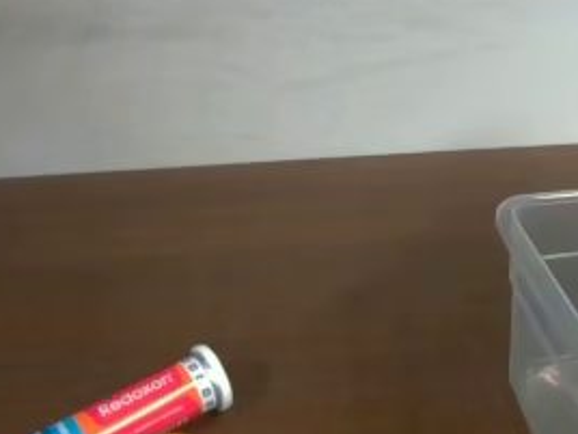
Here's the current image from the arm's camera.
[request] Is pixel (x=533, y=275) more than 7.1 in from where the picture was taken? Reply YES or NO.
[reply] YES.
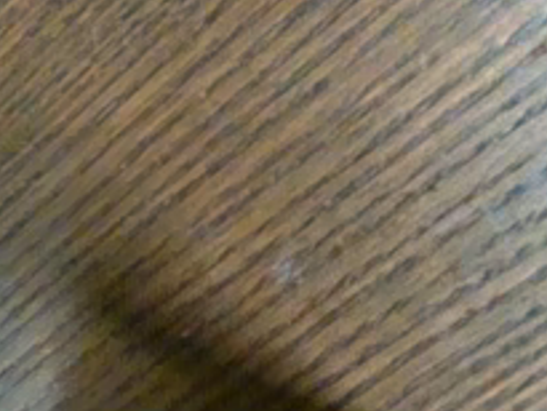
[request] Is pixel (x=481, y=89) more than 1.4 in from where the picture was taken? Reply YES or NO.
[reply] YES.
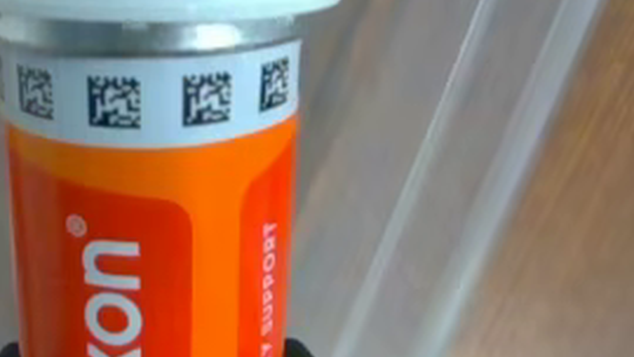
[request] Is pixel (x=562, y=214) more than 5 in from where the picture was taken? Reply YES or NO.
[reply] YES.
